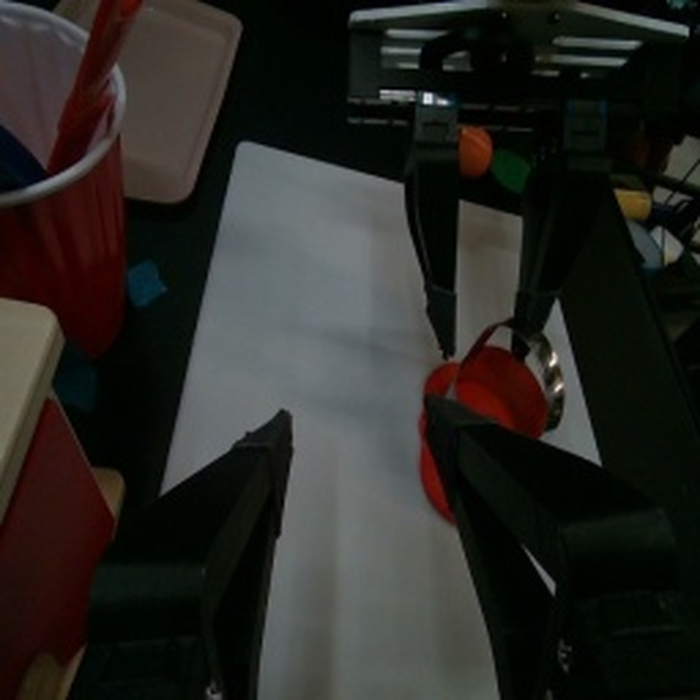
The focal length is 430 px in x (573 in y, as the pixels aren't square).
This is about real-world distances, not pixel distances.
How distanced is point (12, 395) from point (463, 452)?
0.122m

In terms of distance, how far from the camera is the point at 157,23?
1.248 feet

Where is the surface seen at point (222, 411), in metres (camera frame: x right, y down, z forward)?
(-0.073, 0.023, 0.238)

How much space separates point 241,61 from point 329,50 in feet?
0.313

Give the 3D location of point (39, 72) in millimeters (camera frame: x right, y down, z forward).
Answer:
(-149, -101, 200)

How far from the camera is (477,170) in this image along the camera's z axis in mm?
379

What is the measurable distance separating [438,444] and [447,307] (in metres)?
0.104

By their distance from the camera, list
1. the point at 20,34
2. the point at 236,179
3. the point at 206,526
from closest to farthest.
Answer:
1. the point at 206,526
2. the point at 20,34
3. the point at 236,179

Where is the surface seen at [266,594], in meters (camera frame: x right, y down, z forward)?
(-0.023, 0.047, 0.111)

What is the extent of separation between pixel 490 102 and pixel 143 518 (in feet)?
0.636

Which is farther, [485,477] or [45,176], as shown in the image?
[45,176]

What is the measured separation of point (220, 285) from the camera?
0.274 meters

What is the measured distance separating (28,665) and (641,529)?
0.166 metres

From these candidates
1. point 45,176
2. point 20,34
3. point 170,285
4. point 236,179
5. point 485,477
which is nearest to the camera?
point 485,477

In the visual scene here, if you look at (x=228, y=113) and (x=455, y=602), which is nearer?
(x=455, y=602)

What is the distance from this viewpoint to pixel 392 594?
8.50 inches

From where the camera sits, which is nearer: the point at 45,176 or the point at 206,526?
the point at 206,526

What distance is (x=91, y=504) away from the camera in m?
0.161

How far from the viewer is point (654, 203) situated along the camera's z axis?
712 millimetres

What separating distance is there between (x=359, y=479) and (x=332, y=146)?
0.227 metres

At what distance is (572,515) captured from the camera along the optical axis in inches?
2.96

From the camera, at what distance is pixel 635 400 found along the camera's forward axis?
32.0 centimetres

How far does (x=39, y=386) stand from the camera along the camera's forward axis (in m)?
0.119
